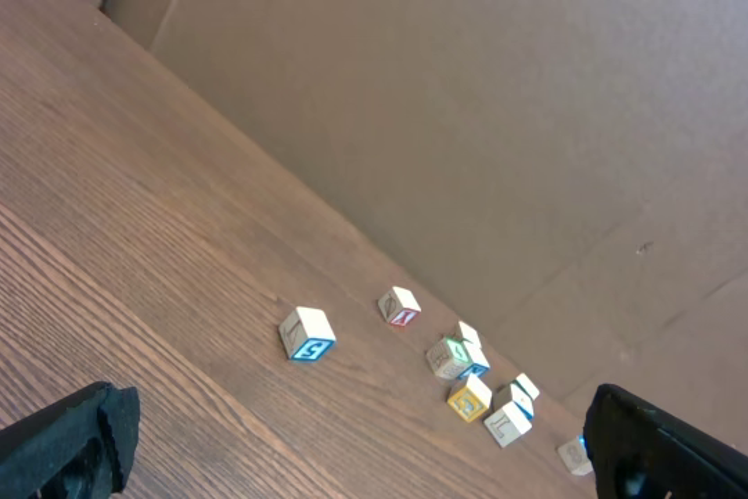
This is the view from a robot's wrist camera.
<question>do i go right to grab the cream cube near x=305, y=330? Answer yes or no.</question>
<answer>no</answer>
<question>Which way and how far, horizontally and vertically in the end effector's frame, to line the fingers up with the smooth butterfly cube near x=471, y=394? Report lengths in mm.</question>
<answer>right 124 mm, then down 251 mm</answer>
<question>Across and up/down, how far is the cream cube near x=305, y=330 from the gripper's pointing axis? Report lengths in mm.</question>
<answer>left 31 mm, then down 136 mm</answer>
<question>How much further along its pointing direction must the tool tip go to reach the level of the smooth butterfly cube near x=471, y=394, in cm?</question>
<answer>26.6 cm</answer>
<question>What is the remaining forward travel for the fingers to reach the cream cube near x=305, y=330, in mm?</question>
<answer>214 mm</answer>
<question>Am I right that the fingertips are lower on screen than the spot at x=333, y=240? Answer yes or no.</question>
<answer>yes</answer>
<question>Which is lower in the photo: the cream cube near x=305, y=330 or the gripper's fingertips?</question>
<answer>the gripper's fingertips</answer>
